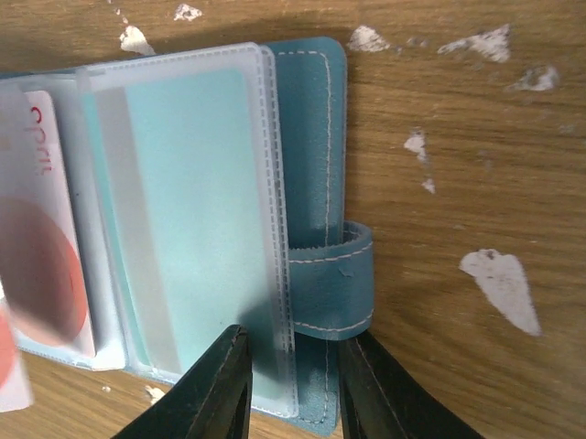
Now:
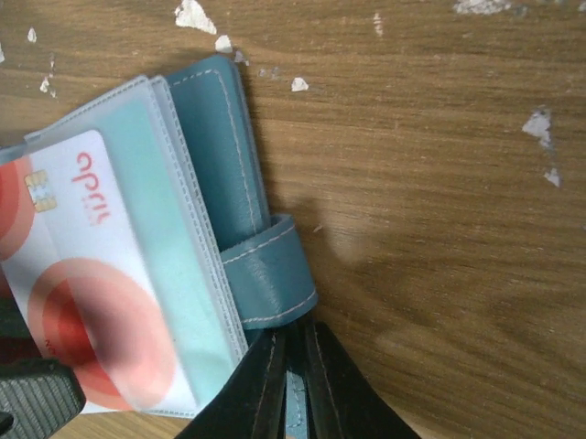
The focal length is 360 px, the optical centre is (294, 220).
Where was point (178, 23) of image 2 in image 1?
[124, 48]
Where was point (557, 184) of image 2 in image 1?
[432, 191]
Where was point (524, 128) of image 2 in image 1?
[405, 145]
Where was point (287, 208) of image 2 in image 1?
moved
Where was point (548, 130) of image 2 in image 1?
[423, 147]
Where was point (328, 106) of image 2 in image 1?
hidden
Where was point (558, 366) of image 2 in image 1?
[442, 343]
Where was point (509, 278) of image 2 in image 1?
[401, 270]
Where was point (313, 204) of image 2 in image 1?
moved
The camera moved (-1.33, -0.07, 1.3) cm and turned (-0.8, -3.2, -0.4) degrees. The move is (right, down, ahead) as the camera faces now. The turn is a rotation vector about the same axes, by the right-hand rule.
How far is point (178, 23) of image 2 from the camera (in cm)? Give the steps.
Match in image 1: (124, 48)
Lens distortion: small
With the camera's turn undone = (124, 48) rotated by (0.8, 3.2, 0.4) degrees = (148, 45)
Shift in x = 148 - 178 = -30 px
Pixels from centre = 148 - 294 = -146 px
Depth = (focal length × move right - pixels from centre × move ahead) / shift = (360 × (-1.33) - (-146) × 1.3) / (-30) = (-478.8 - (-189.8)) / (-30) = -289 / (-30) = 9.6 cm
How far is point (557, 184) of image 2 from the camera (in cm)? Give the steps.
Match in image 1: (432, 191)
Lens distortion: small
With the camera's turn undone = (432, 191) rotated by (0.8, 3.2, 0.4) degrees = (456, 186)
Shift in x = 456 - 557 = -101 px
Pixels from centre = 456 - 294 = 162 px
Depth = (focal length × move right - pixels from centre × move ahead) / shift = (360 × (-1.33) - 162 × 1.3) / (-101) = (-478.8 - 210.6) / (-101) = -689.4 / (-101) = 6.8 cm
